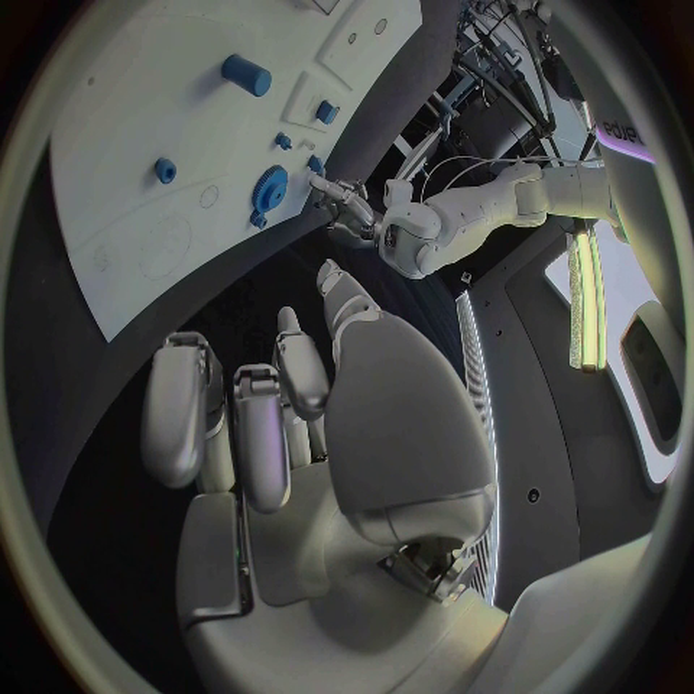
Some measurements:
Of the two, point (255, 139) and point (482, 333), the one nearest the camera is point (255, 139).
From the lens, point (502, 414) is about 117 centimetres away.
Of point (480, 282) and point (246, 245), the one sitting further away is point (480, 282).
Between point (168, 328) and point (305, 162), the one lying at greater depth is point (305, 162).
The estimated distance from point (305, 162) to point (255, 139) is 13 centimetres.
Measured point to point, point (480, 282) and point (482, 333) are 84 centimetres apart.
